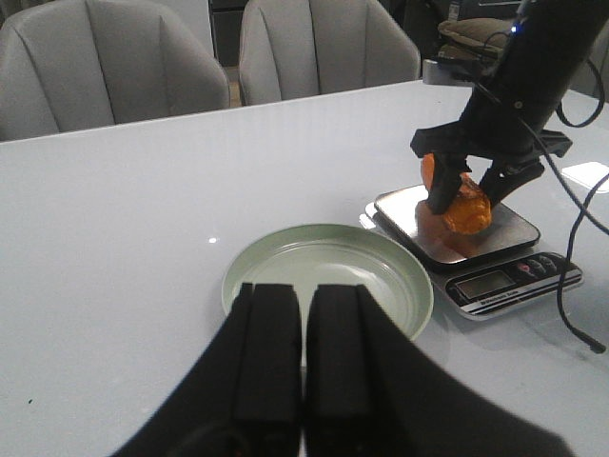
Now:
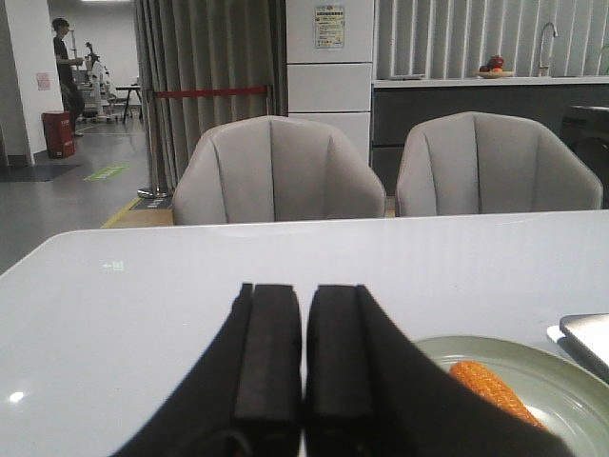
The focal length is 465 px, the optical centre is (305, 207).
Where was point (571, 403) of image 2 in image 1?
[381, 265]
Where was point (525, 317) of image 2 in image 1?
[352, 196]
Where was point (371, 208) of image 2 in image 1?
[216, 95]
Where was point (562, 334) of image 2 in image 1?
[376, 210]
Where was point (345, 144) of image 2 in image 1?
[178, 26]
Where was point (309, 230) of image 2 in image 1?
[153, 132]
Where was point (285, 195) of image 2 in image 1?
[121, 89]
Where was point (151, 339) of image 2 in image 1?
[1, 279]
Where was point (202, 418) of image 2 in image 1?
on the gripper
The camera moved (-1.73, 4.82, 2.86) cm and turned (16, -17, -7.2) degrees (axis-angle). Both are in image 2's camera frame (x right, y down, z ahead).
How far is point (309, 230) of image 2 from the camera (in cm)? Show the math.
Match in image 1: (153, 132)
Lens distortion: small
Without the rotation = (153, 132) rotated by (-16, 17, 7.2) degrees = (299, 255)
Shift in y = 255 - 230 = 25 px
Pixels from centre = 255 - 207 = 48 px
Depth = (focal length * move down - pixels from centre * move ahead) / shift = (465 * 4.82 - 48 * 2.86) / 25 = (2241.3 - 137.28) / 25 = 2104.02 / 25 = 84.2 cm
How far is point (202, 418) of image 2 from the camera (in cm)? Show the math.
Match in image 1: it moves with the camera, so can't triangulate
Estimated depth ~ 6.9 cm
